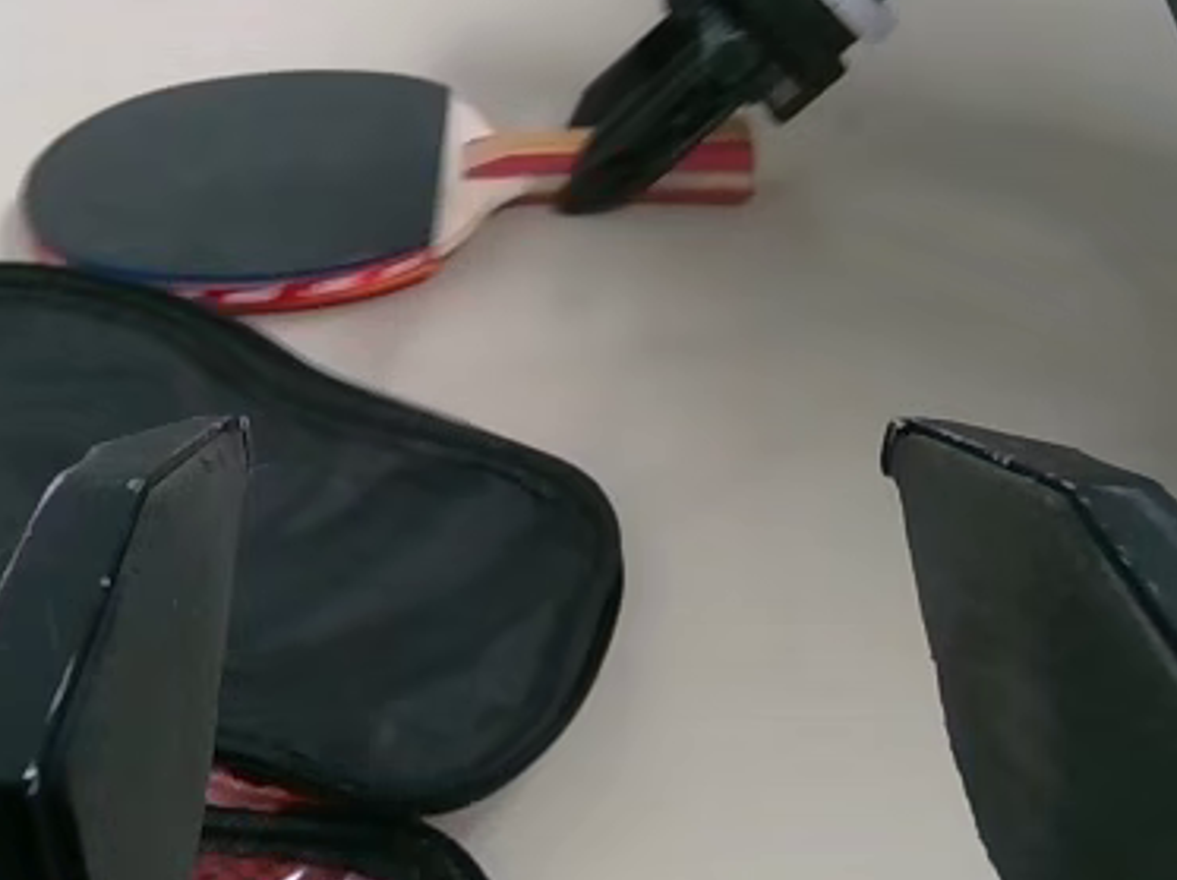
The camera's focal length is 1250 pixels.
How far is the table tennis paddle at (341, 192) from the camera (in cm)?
44.1
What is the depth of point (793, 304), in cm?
38.0
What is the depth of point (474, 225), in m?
0.406
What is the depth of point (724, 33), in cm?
38.3
